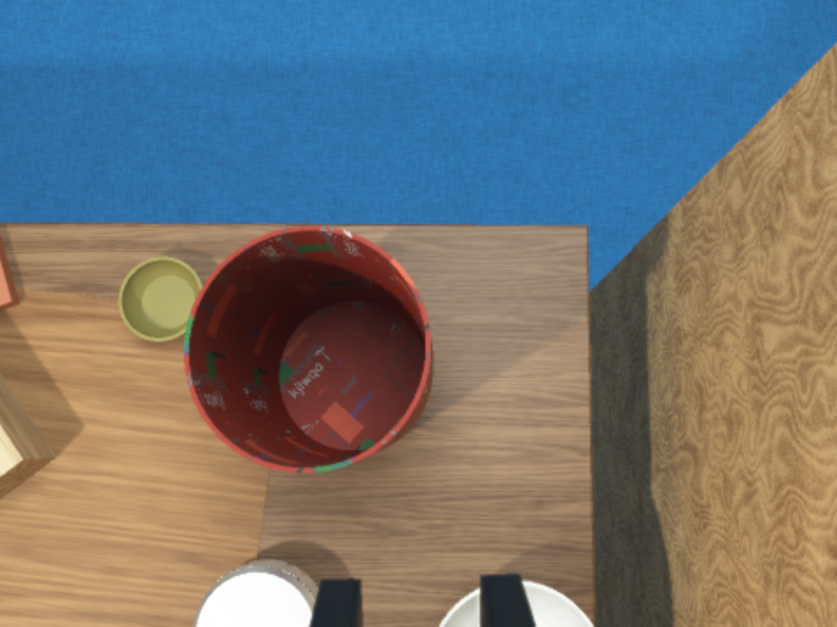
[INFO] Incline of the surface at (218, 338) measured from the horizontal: 90 degrees
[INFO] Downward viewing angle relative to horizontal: 81 degrees
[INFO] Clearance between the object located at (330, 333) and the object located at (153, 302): 6.0 centimetres
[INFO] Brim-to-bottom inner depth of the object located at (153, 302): 1.5 centimetres
